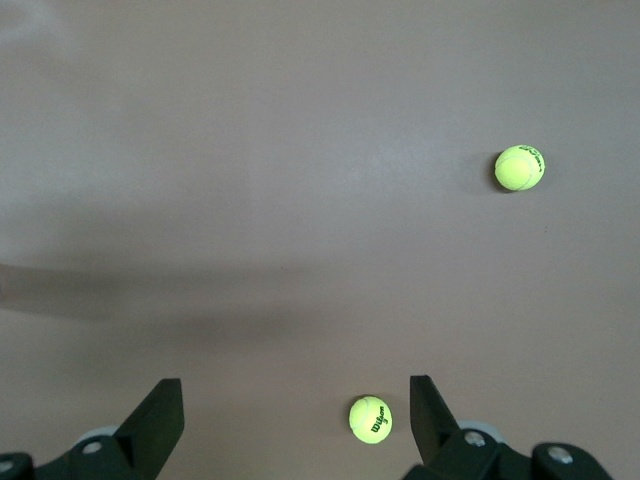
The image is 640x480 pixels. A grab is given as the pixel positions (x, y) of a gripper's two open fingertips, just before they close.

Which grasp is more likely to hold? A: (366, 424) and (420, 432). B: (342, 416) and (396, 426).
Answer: B

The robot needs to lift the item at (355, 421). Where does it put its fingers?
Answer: [[343, 421], [396, 412]]

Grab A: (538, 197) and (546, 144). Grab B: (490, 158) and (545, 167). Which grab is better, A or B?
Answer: B

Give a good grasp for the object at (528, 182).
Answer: [[512, 140], [521, 196]]

